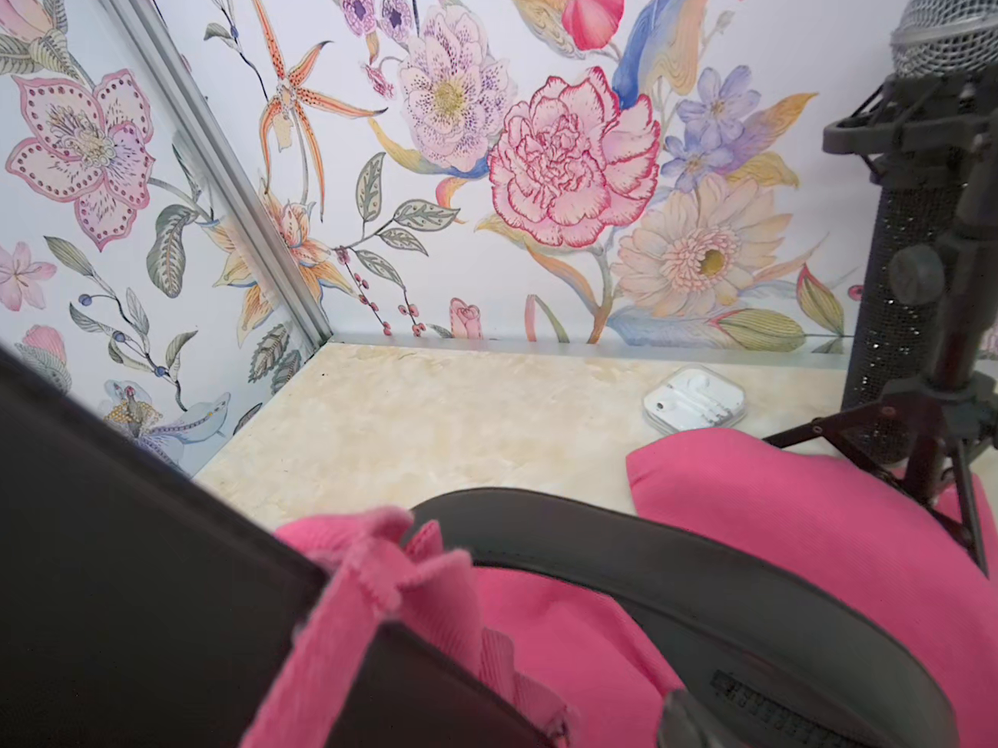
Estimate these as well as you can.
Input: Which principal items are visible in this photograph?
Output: Floral panels, pink fabric, black straps, a white case, a microphone and a stand.
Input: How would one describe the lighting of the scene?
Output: The scene is brightly and fairly evenly lit, with the patterned panels clearly visible.
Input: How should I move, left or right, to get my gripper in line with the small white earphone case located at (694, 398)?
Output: right
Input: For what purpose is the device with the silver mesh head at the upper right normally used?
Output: It is a microphone, which is normally used to capture sound such as speech or singing.
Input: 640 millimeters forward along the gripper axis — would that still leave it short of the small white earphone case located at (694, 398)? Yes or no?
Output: no
